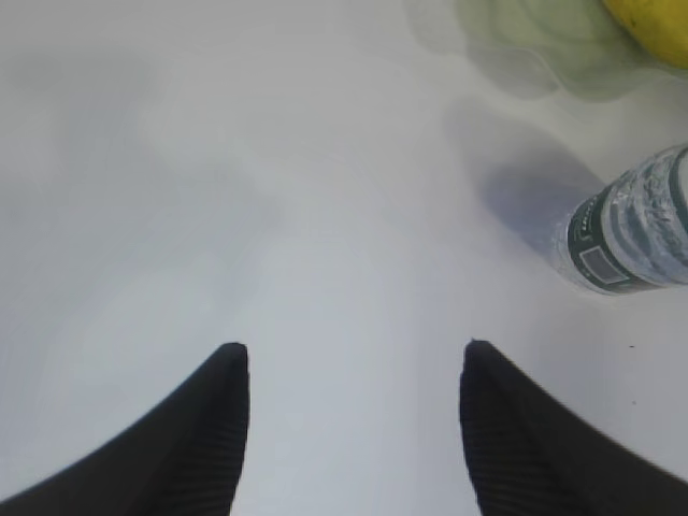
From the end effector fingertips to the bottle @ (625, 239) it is 17.3 centimetres.
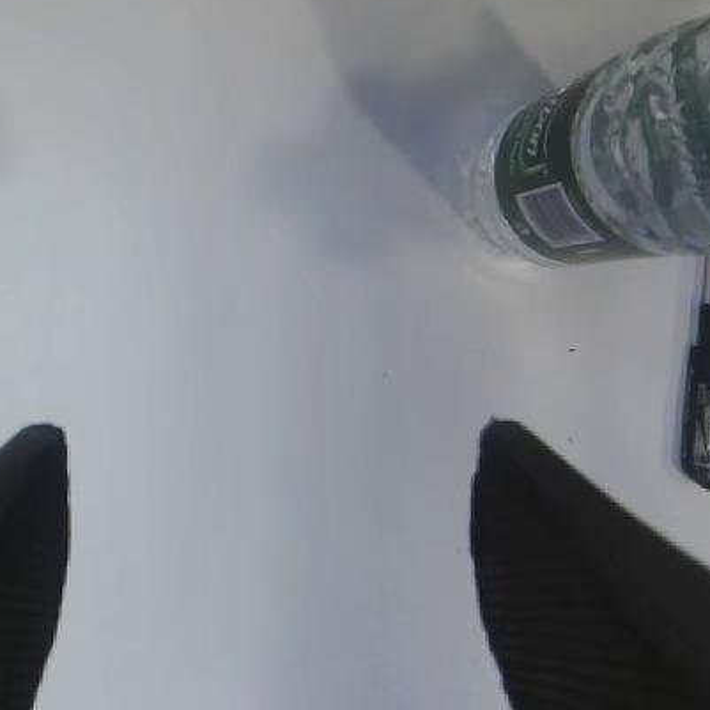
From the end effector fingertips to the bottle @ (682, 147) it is 14.3 centimetres.
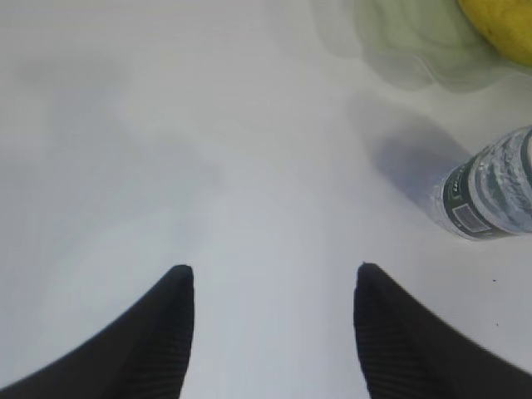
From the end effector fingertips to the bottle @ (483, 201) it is 17.7 centimetres.
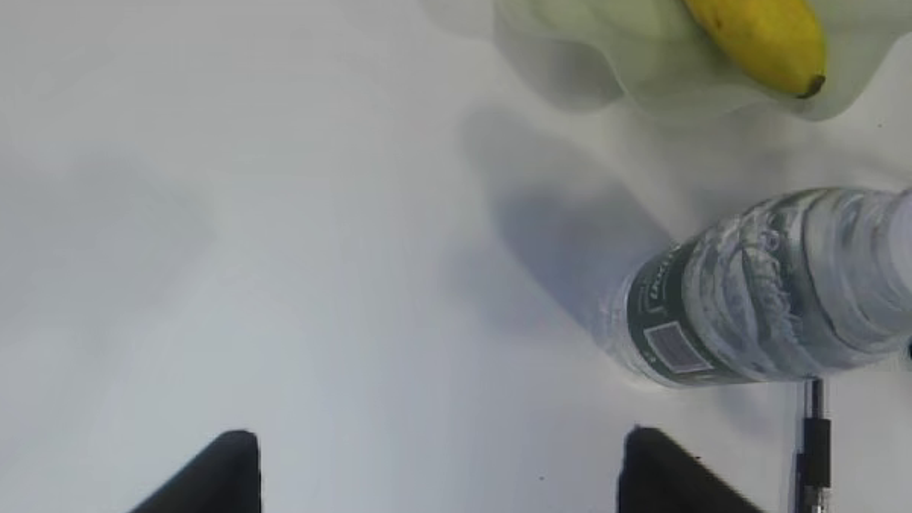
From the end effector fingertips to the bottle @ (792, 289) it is 14.3 centimetres.
